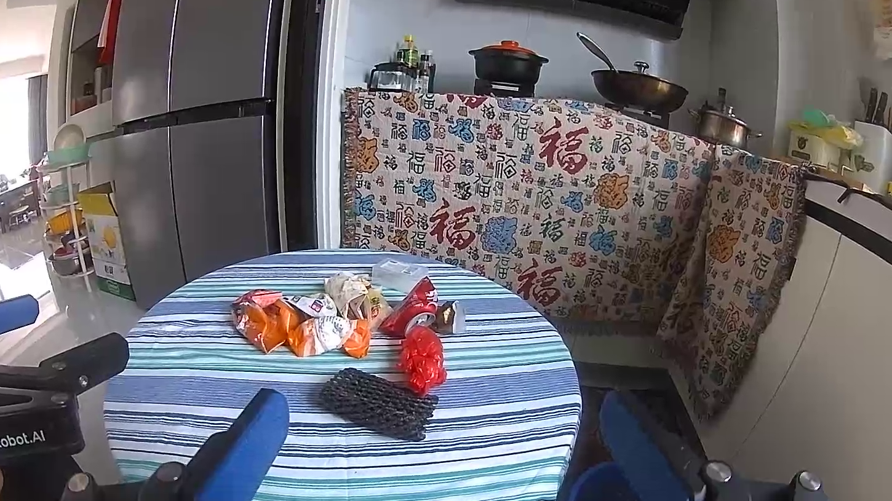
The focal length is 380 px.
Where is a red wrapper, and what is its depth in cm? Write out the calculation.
Pixel: (417, 310)
Endpoints: (394, 336), (435, 290)
Size in pixels = √((435 - 394)² + (336 - 290)²) = 62 px
Real size ≈ 8.3 cm
Distance = focal length · real size / size in pixels = 380 · 8.3 / 62 = 50.9 cm
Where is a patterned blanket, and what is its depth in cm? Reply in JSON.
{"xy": [615, 221], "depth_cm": 88.2}
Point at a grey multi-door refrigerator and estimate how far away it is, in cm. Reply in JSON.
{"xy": [219, 18], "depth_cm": 73.3}
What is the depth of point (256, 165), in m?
0.912
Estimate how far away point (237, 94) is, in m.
0.824
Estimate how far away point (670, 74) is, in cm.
122.7
